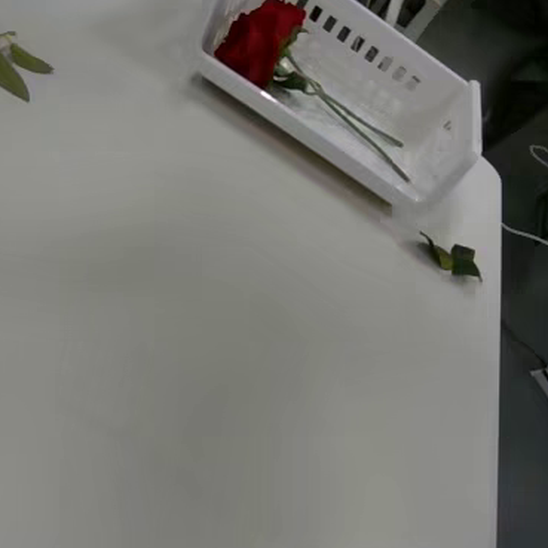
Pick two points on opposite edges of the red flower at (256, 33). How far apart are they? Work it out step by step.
True span ~ 6.4 cm
Endpoints: (235, 21), (281, 48)
Span in the image = sqrt((281 - 235)**2 + (48 - 21)**2) = 53 px
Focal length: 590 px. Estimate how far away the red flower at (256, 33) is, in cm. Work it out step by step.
Depth = focal length * true span / span in the image = 590 * 6.4 / 53 = 71.2 cm
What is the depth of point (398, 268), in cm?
67.9
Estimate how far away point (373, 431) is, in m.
0.50
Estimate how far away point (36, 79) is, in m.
0.57
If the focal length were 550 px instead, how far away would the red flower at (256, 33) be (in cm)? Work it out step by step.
Depth = focal length * true span / span in the image = 550 * 6.4 / 53 = 66.4 cm
